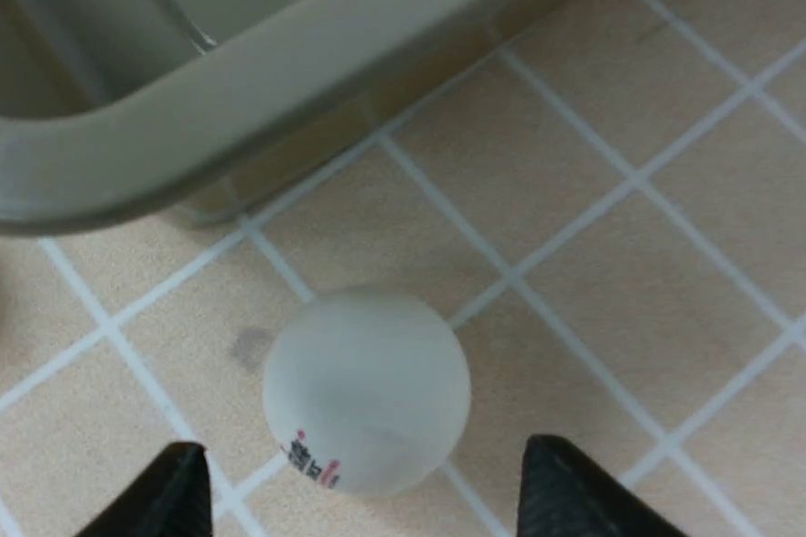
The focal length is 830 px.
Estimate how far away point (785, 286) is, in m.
0.19
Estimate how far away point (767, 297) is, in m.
0.19
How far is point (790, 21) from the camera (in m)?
0.21
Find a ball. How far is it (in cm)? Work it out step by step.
Location: (367, 375)
Endpoints: (366, 286), (366, 494)
Span in pixels = 494 − 286 = 208 px
Physical span ≈ 3.7 cm
Depth = focal length × physical span / span in pixels = 830 × 3.7 / 208 = 14.8 cm
